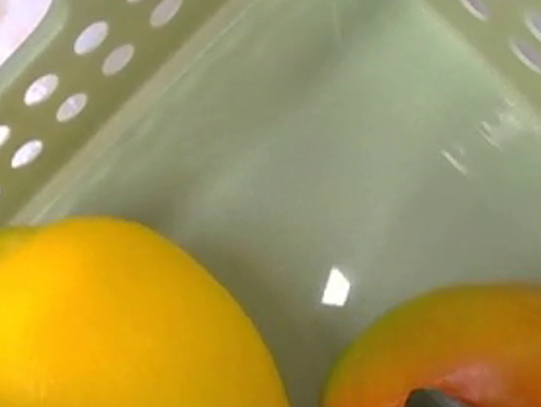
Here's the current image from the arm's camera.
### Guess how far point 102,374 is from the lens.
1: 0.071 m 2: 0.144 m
2

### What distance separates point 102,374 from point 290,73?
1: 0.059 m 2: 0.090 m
2

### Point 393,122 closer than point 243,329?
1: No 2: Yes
1

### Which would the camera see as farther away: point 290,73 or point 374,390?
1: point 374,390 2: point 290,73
2

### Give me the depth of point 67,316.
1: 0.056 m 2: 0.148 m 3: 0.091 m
2

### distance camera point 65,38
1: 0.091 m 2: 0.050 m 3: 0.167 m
3

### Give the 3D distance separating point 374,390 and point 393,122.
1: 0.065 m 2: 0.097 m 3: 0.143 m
1

